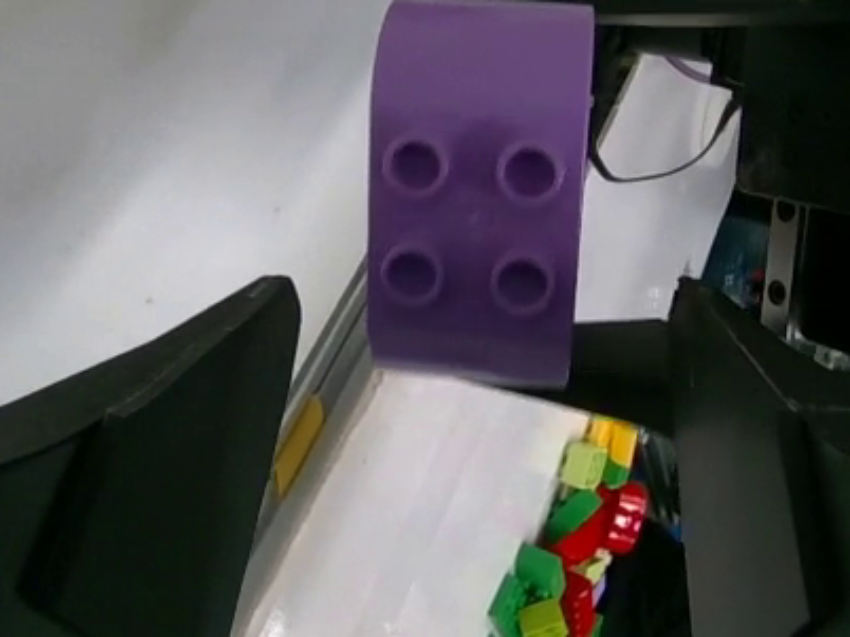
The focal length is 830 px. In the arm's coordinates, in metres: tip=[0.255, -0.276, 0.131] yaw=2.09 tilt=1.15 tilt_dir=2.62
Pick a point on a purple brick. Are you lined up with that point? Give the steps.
Purple brick: pixel (483, 83)
Going straight down, the gripper lands at: (35, 186)
Offset right in the image ≈ -0.011 m (measured parallel to the ground, though from here the point appears right of the landing spot)
Offset up in the image ≈ 0.043 m
Image right, in the arm's axes = (cos(yaw), sin(yaw)) = (cos(2.09), sin(2.09)) = (-0.496, 0.868)
Image up, in the arm's axes = (-sin(yaw), cos(yaw)) = (-0.868, -0.496)
Move = offset right × image right + offset up × image up = -0.011 × (-0.496, 0.868) + 0.043 × (-0.868, -0.496) = (-0.032, -0.031) m
New position = tip + move = (0.255, -0.276) + (-0.032, -0.031) = (0.223, -0.307) m
Distance to move = √((-0.032)² + (-0.031)²) = 0.045 m
Lined up (within 0.02 m)? 0.045 ≥ 0.02, so no
